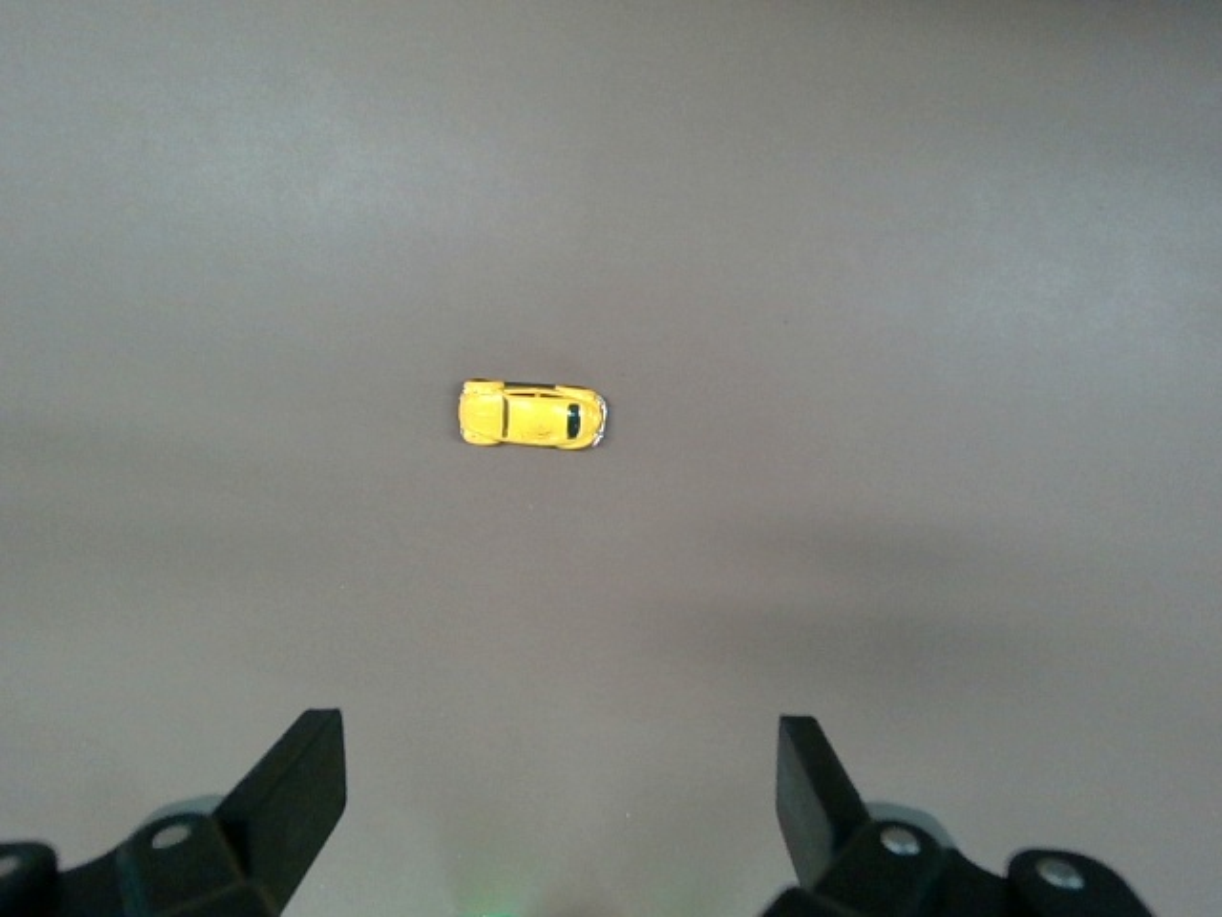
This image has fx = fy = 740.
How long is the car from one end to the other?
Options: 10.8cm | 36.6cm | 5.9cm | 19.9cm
10.8cm
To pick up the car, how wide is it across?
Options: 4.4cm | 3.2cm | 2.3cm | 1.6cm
4.4cm
